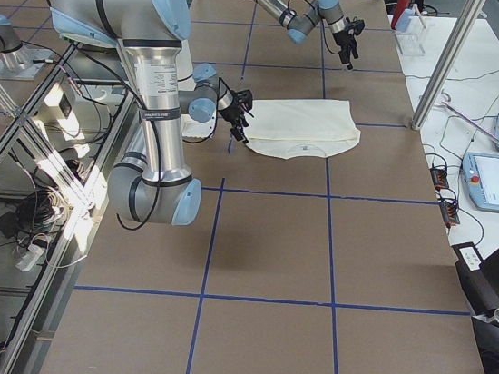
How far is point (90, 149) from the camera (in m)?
2.34
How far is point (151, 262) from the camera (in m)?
1.08
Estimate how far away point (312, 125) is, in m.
1.44
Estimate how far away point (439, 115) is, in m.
1.65
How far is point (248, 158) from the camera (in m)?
1.34
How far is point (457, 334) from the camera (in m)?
0.95
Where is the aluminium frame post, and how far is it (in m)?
(475, 4), 1.013 m
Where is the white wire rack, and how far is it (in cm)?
(410, 41), 200.7 cm
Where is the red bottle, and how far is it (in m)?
(402, 3), 1.981 m
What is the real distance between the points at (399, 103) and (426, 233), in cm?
68.6
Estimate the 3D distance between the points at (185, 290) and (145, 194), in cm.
37.8
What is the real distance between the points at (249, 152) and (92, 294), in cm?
74.7
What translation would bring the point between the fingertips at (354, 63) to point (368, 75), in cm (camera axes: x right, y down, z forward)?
9.9, 1.6, 10.4
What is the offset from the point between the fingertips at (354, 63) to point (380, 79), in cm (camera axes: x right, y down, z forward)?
15.1, 4.0, 8.5
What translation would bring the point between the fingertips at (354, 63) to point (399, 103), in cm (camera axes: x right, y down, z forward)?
20.5, 18.8, -1.2
